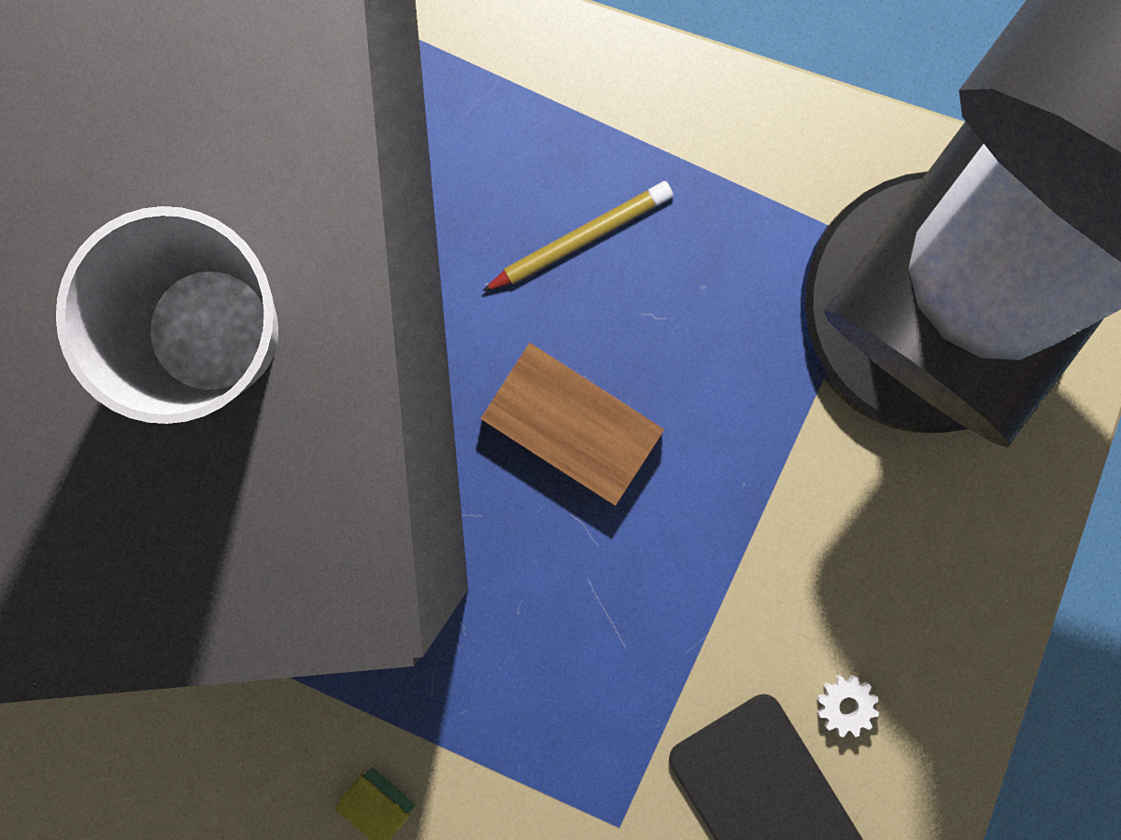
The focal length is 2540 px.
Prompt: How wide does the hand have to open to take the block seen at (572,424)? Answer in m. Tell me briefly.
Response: Something like 0.05 m.

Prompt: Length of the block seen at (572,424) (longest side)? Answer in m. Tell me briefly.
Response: Roughly 0.09 m at its longest.

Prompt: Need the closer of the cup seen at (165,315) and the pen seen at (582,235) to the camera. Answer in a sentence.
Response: The cup is the nearer one.

